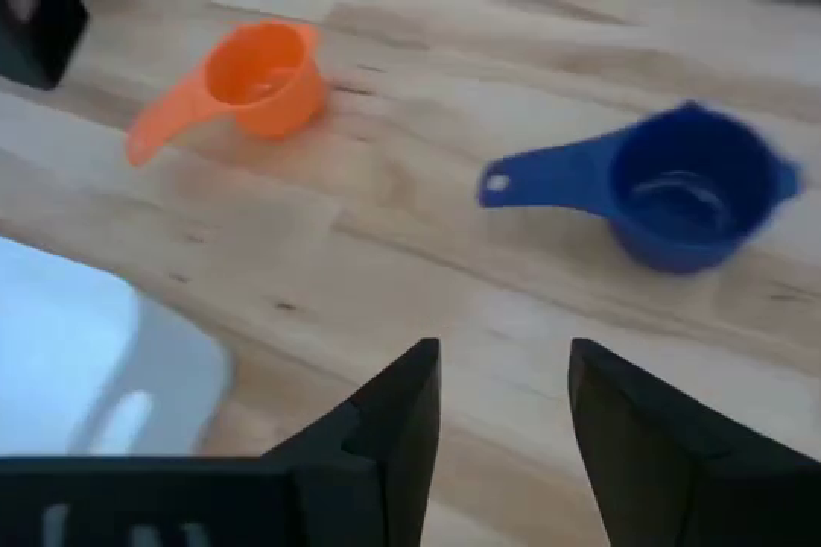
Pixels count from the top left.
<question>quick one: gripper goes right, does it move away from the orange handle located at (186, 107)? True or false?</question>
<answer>True.</answer>
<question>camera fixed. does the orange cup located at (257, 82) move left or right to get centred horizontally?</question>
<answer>Right.</answer>
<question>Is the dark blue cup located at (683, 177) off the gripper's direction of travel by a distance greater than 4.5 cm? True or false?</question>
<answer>True.</answer>
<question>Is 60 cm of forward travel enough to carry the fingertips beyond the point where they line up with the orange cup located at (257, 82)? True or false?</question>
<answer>True.</answer>
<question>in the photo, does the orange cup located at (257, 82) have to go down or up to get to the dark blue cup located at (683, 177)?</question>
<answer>Down.</answer>
